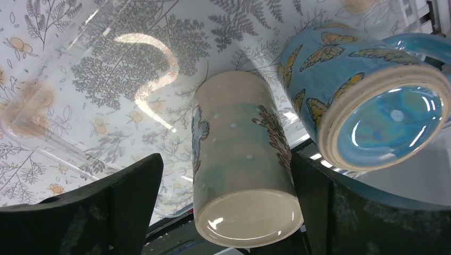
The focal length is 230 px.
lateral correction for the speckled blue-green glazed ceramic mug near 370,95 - right 8.1 cm
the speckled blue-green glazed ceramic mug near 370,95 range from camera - 12.9 cm
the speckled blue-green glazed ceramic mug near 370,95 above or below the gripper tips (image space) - above
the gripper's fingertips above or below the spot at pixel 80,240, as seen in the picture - above
